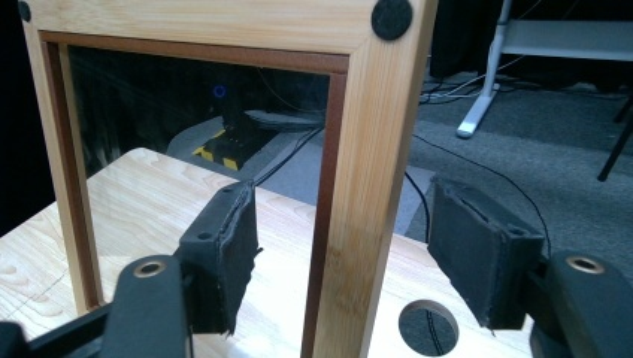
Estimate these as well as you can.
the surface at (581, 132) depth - 1.4 metres
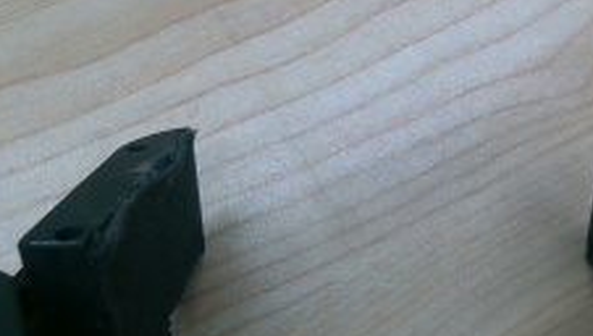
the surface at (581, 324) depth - 0.1 metres
